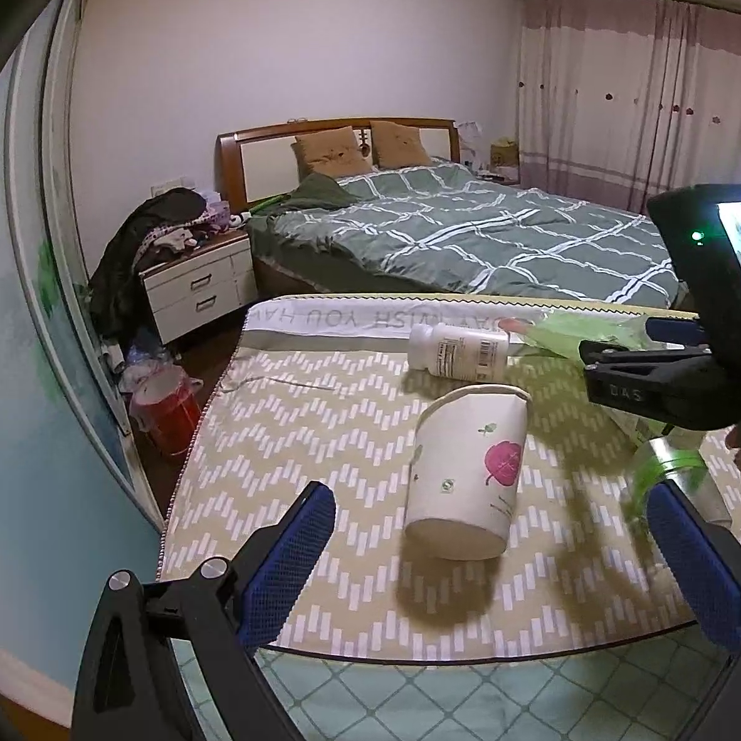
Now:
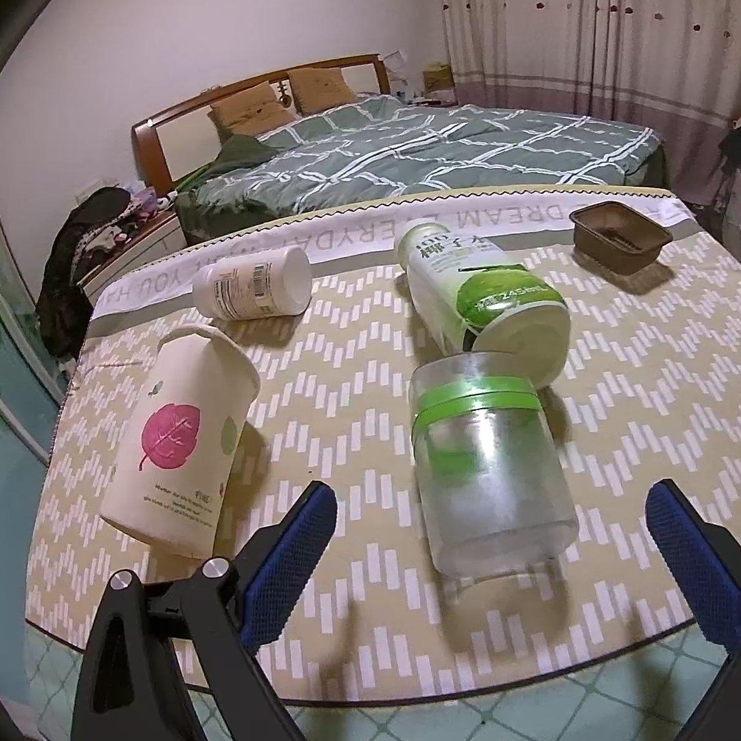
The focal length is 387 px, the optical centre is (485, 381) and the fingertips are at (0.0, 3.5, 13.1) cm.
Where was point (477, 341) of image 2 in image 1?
[673, 430]
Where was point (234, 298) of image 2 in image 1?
[457, 361]
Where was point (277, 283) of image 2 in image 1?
[500, 360]
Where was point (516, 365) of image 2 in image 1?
[688, 443]
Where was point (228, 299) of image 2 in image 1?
[450, 360]
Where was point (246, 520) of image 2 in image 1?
[510, 531]
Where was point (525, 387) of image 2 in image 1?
[696, 456]
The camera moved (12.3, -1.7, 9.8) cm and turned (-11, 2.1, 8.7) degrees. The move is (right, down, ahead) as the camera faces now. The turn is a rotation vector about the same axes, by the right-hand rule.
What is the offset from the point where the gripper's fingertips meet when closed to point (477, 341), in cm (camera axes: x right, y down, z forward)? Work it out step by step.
Match in image 1: (673, 430)
Lens distortion: too large to triangulate
Depth by eye ~ 15.1 cm
Right of the camera = (x - centre x) * depth / focal length = (477 - 485) * 15.1 / 387 = -0.3 cm
Down from the camera = (y - centre y) * depth / focal length = (341 - 381) * 15.1 / 387 = -1.6 cm
From the fingertips = (right, down, depth) - fingertips = (-0.3, -1.6, 15.1) - (0.0, 3.5, 13.1) = (-0.3, -5.1, 2.0) cm
Between the fingers? no
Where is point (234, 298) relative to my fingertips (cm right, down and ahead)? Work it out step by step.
Match in image 1: (457, 361)
Lens distortion: too large to triangulate
Depth by eye ~ 21.0 cm
Right of the camera ~ -16.4 cm
Down from the camera ~ -5.4 cm
From the fingertips = (right, down, depth) - fingertips = (-16.4, -5.4, 21.0) - (0.0, 3.5, 13.1) = (-16.4, -8.9, 7.9) cm
Between the fingers? no
